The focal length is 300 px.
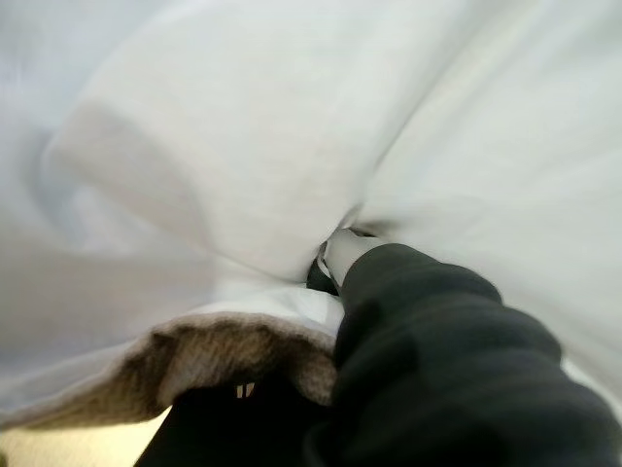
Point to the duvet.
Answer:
(242, 146)

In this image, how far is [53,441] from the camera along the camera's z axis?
377 millimetres
